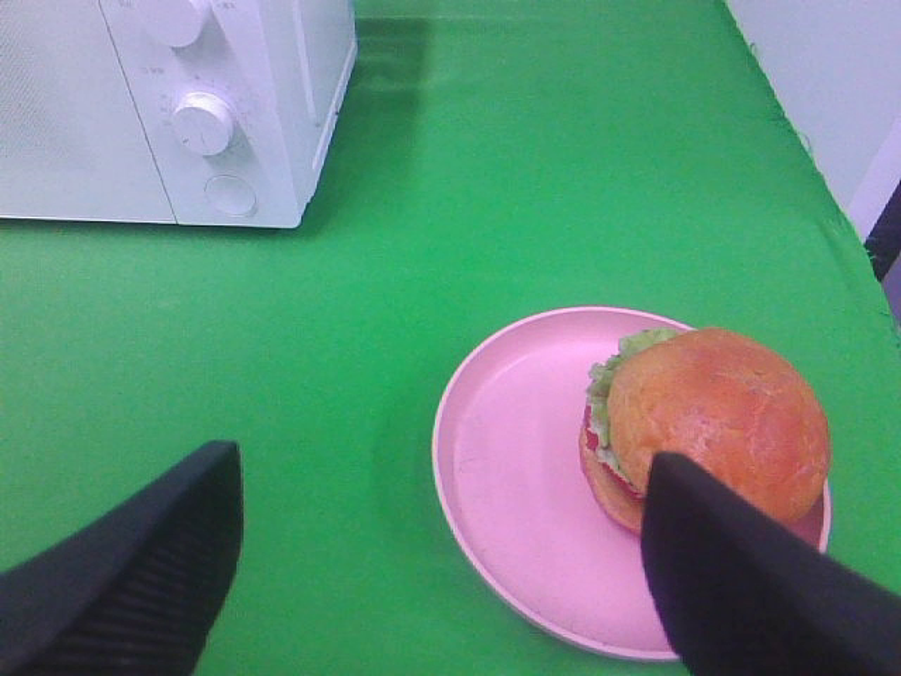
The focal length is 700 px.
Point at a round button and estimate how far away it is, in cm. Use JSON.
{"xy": [230, 193], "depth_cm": 50.9}
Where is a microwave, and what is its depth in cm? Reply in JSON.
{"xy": [151, 111], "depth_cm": 46.5}
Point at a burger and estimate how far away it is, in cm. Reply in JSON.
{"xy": [708, 395], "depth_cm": 31.9}
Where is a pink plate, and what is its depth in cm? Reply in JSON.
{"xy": [524, 514], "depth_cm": 37.5}
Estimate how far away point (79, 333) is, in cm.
47.4
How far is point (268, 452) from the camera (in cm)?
40.8
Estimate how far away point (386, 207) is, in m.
0.56
